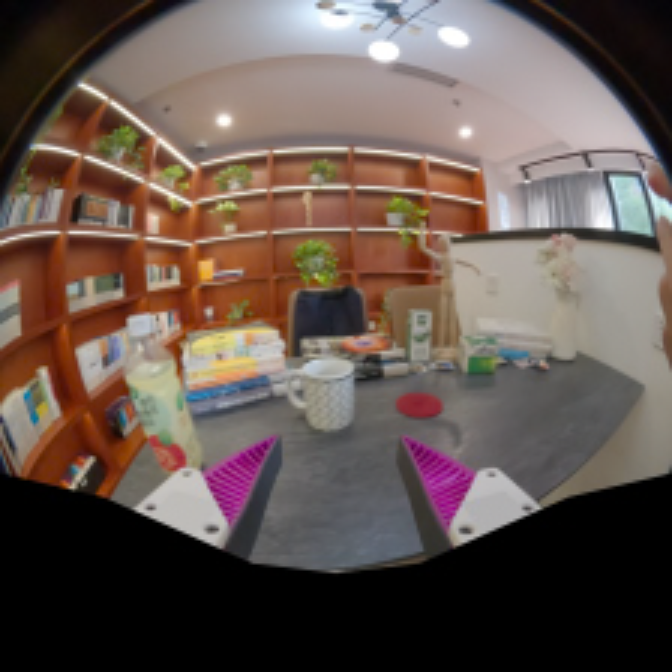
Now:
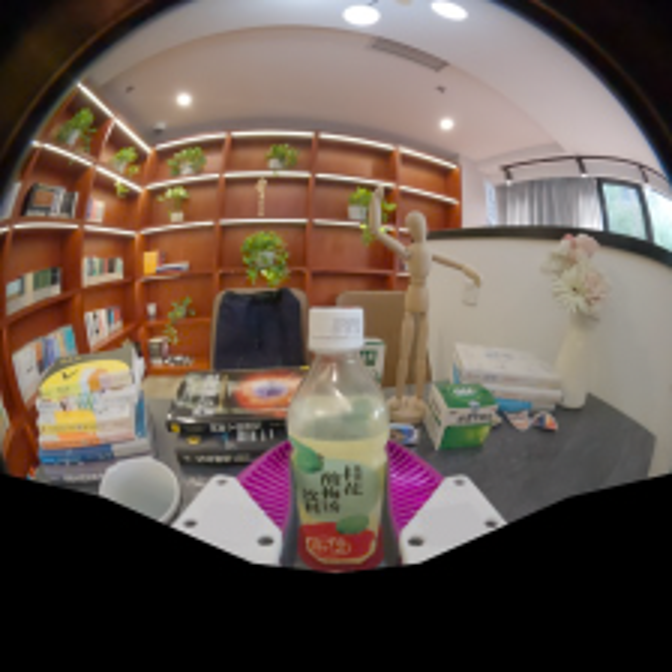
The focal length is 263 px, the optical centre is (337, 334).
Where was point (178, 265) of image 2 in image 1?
[234, 271]
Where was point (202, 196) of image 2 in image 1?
[251, 209]
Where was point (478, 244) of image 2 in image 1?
[496, 245]
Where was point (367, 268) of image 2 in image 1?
[407, 268]
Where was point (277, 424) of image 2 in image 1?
[374, 358]
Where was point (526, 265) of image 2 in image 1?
[531, 260]
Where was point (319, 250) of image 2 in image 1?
[363, 254]
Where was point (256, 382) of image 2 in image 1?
[353, 339]
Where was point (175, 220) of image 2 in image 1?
[228, 231]
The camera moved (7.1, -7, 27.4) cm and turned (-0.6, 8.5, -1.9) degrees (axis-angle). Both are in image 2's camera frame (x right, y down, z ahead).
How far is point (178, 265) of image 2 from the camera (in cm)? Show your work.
Same point in image 1: (234, 271)
Lens distortion: too large to triangulate
Depth ≈ 199.2 cm
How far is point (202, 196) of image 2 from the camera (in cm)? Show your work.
Same point in image 1: (251, 209)
Lens distortion: too large to triangulate
Depth ≈ 191.7 cm
